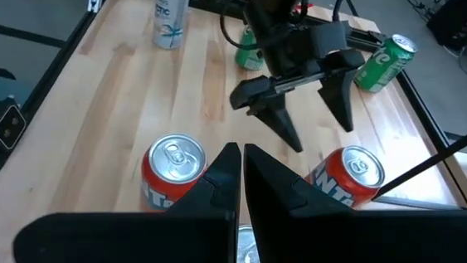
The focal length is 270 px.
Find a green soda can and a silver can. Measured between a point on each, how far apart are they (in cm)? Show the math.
Green soda can: pixel (250, 59), depth: about 52.8 cm
Silver can: pixel (176, 4), depth: about 45.9 cm
Gap across the image: about 15.5 cm
Depth gap = 52.8 - 45.9 = 6.9 cm
Total distance = sqrt(gap across the image^2 + depth gap^2) = sqrt(15.5^2 + 6.9^2) = 17.0 cm
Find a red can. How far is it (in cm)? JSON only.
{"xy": [347, 176], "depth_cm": 29.5}
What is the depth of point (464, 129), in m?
2.040
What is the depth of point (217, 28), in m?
0.624
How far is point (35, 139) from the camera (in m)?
0.352
